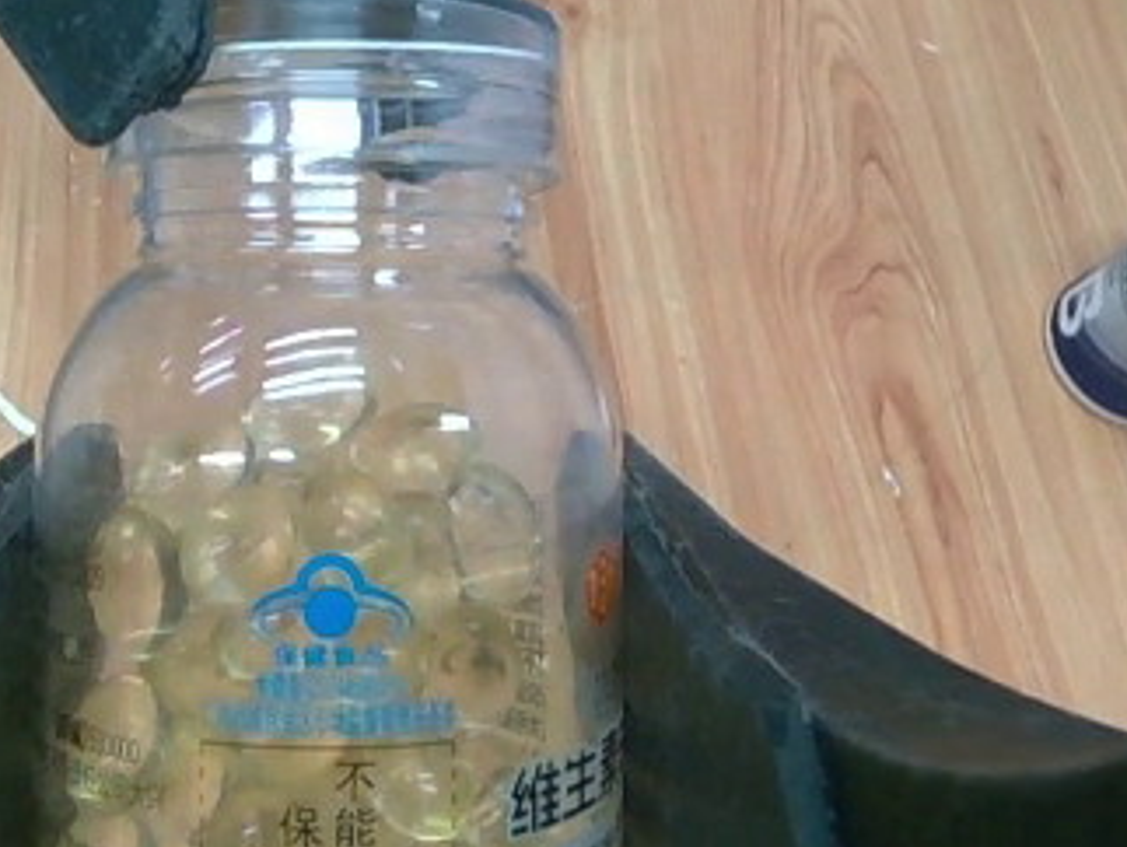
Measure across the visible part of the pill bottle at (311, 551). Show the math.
Real size: about 4.6 cm
Opposite edges: (40, 551), (617, 551)
Size in pixels = 617 - 40 = 577 px
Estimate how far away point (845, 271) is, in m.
0.428
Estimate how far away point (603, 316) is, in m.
0.405
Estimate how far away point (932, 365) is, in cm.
41.9
